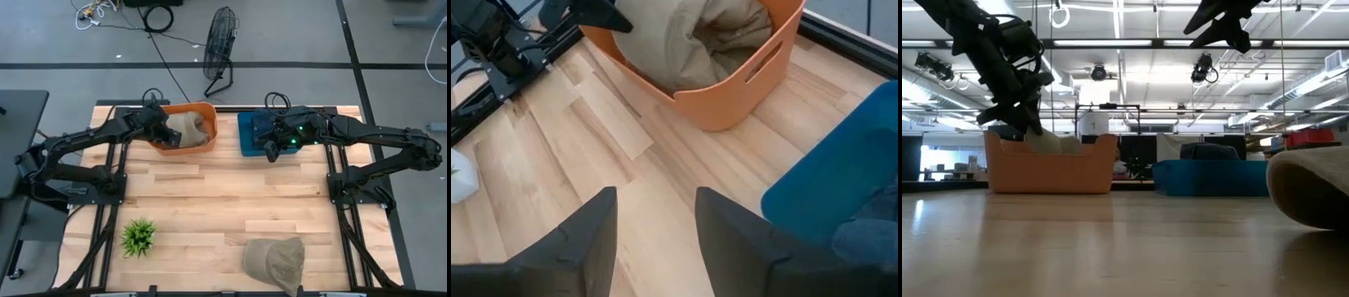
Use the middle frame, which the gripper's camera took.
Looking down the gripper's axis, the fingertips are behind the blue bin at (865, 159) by 21 centimetres.
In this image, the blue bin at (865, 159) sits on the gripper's right.
